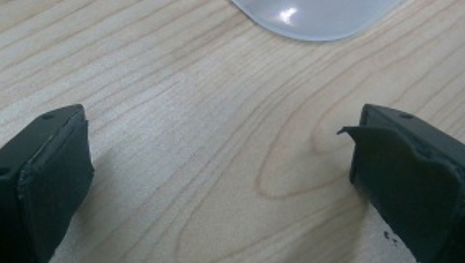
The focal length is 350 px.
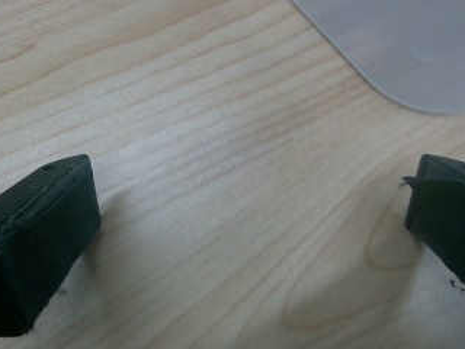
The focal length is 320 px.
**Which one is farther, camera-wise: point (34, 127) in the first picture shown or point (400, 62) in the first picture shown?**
point (400, 62) in the first picture shown

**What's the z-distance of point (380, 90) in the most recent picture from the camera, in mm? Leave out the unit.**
117

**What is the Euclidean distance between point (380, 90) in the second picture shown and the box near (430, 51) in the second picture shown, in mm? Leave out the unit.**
30

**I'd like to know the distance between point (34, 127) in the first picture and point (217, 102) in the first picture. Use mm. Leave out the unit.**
57

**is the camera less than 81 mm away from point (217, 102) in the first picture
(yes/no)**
no

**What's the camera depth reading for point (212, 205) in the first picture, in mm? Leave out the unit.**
102

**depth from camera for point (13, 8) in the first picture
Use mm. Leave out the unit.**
123

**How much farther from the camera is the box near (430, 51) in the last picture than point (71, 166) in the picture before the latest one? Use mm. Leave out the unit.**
46

